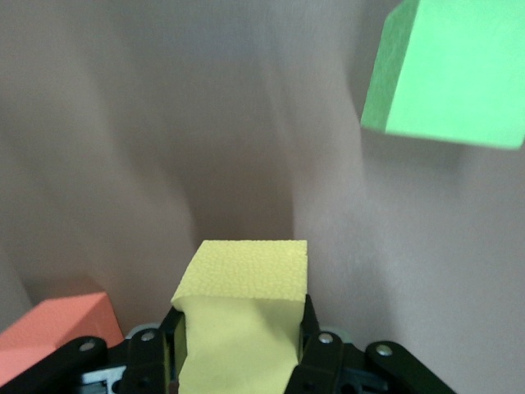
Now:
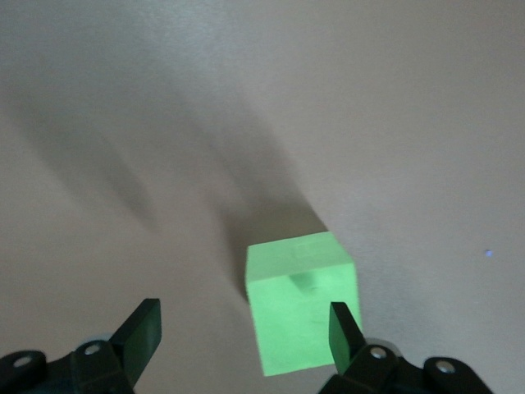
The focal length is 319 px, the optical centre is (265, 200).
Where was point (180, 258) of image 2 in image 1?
[296, 12]
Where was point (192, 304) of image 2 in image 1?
[285, 80]
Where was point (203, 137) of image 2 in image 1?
out of view
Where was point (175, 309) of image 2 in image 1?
[264, 79]
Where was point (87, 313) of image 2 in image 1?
[161, 49]
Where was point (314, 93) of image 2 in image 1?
out of view
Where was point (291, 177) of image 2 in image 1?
out of view
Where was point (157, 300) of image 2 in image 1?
on the gripper
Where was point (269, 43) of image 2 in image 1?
out of view
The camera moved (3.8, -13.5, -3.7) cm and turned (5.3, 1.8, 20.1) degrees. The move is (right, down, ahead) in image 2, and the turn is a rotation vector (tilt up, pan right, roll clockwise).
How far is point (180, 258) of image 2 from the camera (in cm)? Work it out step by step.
Match in image 1: (296, 12)
Lens distortion: small
Without the rotation = (296, 12) rotated by (-5.3, -1.8, -20.1) degrees = (227, 52)
Disparity in y = 52 - 258 = -206 px
Pixels from centre = 52 - 200 = -148 px
Depth = (focal length × move down - pixels from centre × move ahead) / disparity = (319 × (-13.5) - (-148) × (-3.7)) / (-206) = (-4306.5 - 547.6) / (-206) = -4854.1 / (-206) = 23.6 cm
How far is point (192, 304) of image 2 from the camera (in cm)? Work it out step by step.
Match in image 1: (285, 80)
Lens distortion: small
Without the rotation = (285, 80) rotated by (-5.3, -1.8, -20.1) degrees = (239, 114)
Disparity in y = 114 - 304 = -190 px
Pixels from centre = 114 - 200 = -86 px
Depth = (focal length × move down - pixels from centre × move ahead) / disparity = (319 × (-13.5) - (-86) × (-3.7)) / (-190) = (-4306.5 - 318.2) / (-190) = -4624.7 / (-190) = 24.3 cm
